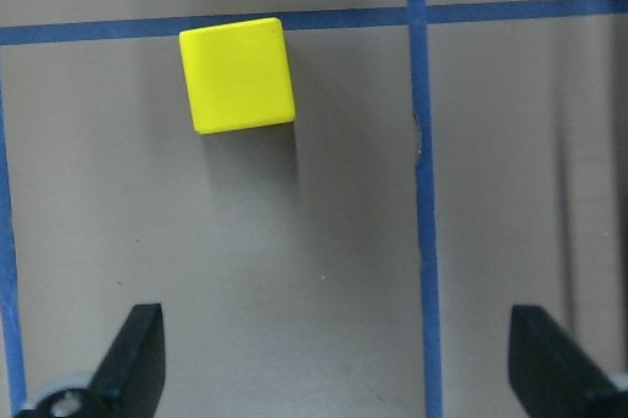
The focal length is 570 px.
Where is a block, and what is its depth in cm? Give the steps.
Position in the image: (234, 62)
Opposite edges: (229, 25), (245, 127)
Span in pixels = √((245 − 229)² + (127 − 25)²) = 103 px
Actual span ≈ 4.9 cm
Depth = focal length × actual span / span in pixels = 570 × 4.9 / 103 = 27.1 cm
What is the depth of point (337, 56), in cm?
32.4
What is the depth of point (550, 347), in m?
0.116
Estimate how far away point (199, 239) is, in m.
0.332
